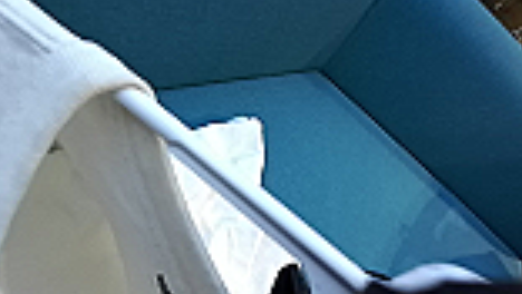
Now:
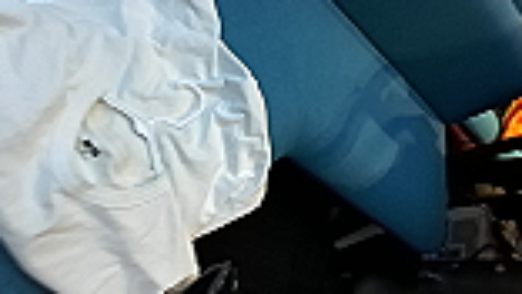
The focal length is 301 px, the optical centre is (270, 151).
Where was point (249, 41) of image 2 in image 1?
[277, 187]
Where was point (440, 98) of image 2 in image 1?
[513, 231]
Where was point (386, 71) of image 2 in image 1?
[442, 199]
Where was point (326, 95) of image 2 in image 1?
[364, 240]
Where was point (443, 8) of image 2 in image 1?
[508, 139]
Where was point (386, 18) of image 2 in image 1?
[439, 144]
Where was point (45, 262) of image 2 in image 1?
out of view
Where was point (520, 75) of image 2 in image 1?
out of view
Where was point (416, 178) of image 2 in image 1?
out of view
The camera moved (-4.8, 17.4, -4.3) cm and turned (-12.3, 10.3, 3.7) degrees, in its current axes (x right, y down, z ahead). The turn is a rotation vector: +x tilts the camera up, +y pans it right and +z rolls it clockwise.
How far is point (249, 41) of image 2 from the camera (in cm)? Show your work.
In image 1: (277, 187)
Lens distortion: small
Without the rotation = (277, 187) rotated by (12.3, -10.3, -3.7) degrees = (223, 123)
Disparity in y = 123 - 41 = 82 px
Pixels from centre = 123 - 151 = -28 px
Depth = (focal length · move down - pixels from centre · move ahead) / disparity = (301 · 17.4 - (-28) · (-4.3)) / 82 = (5237.4 - 120.4) / 82 = 5117 / 82 = 62.4 cm
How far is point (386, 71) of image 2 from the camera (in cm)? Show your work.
In image 1: (442, 199)
Lens distortion: small
Without the rotation = (442, 199) rotated by (12.3, -10.3, -3.7) degrees = (376, 124)
Disparity in y = 124 - 71 = 53 px
Pixels from centre = 124 - 151 = -27 px
Depth = (focal length · move down - pixels from centre · move ahead) / disparity = (301 · 17.4 - (-27) · (-4.3)) / 53 = (5237.4 - 116.1) / 53 = 5121.3 / 53 = 96.6 cm
